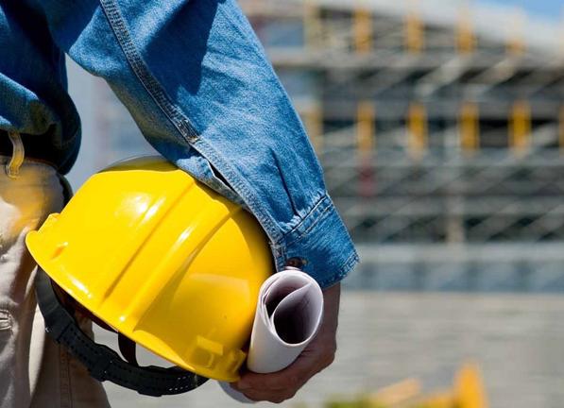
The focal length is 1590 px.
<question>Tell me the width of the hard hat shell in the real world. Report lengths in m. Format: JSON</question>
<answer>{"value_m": 0.22}</answer>
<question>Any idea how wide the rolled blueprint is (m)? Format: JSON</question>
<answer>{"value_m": 0.06}</answer>
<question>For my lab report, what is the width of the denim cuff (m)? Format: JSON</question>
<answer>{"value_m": 0.08}</answer>
